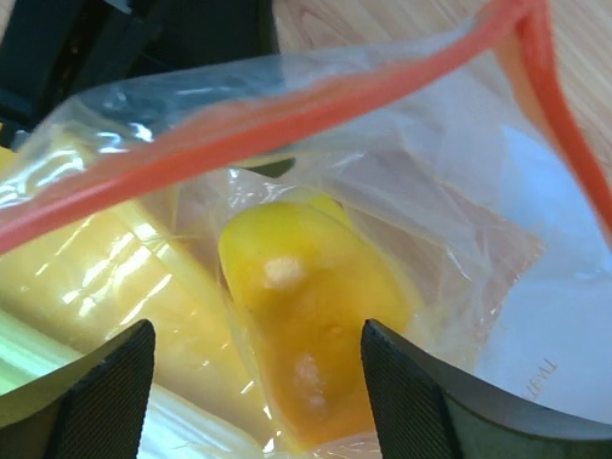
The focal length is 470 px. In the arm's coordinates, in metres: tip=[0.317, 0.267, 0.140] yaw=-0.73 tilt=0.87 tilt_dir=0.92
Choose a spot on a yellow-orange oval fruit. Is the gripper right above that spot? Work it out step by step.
Yellow-orange oval fruit: pixel (309, 311)
Going straight down, the gripper lands at: (279, 303)
Error right in the image ~ 0.016 m
Error up in the image ~ 0.006 m
Image right, in the arm's axes = (cos(yaw), sin(yaw)) = (cos(-0.73), sin(-0.73)) = (0.745, -0.667)
Image up, in the arm's axes = (-sin(yaw), cos(yaw)) = (0.667, 0.745)
Move = error right * image right + error up * image up = 0.016 * (0.745, -0.667) + 0.006 * (0.667, 0.745) = (0.016, -0.006) m
New position = tip + move = (0.317, 0.267) + (0.016, -0.006) = (0.333, 0.261) m
Distance to move = sqrt(0.016**2 + (-0.006)**2) = 0.017 m
Lined up (within 0.02 m)? 0.017 < 0.02, so yes
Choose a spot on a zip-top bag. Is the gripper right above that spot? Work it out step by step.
Zip-top bag: pixel (451, 209)
Going straight down, the gripper lands at: (279, 303)
Error right in the image ~ 0.095 m
Error up in the image ~ 0.053 m
Image right, in the arm's axes = (cos(yaw), sin(yaw)) = (cos(-0.73), sin(-0.73)) = (0.745, -0.667)
Image up, in the arm's axes = (-sin(yaw), cos(yaw)) = (0.667, 0.745)
Move = error right * image right + error up * image up = 0.095 * (0.745, -0.667) + 0.053 * (0.667, 0.745) = (0.106, -0.024) m
New position = tip + move = (0.317, 0.267) + (0.106, -0.024) = (0.423, 0.243) m
Distance to move = sqrt(0.106**2 + (-0.024)**2) = 0.109 m
Lined up (within 0.02 m)? 0.109 >= 0.02, so no
